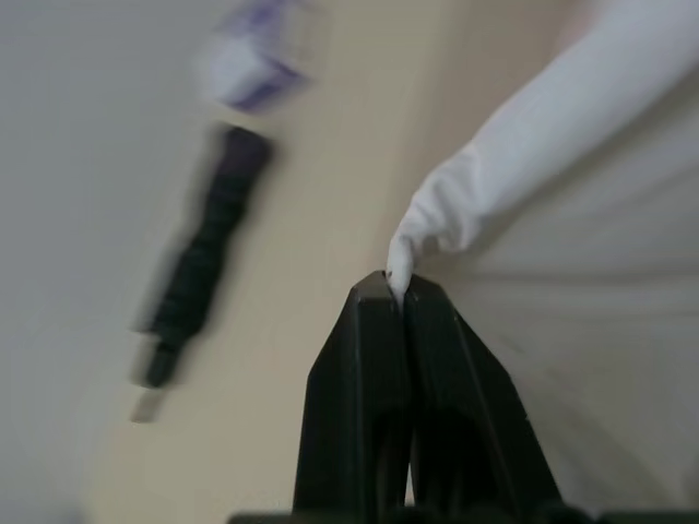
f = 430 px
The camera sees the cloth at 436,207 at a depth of 0.084 m.
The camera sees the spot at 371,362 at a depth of 0.065 m.
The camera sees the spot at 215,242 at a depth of 0.366 m.
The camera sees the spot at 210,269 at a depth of 0.365 m.
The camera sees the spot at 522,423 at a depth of 0.061 m.
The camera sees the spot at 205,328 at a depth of 0.360 m.
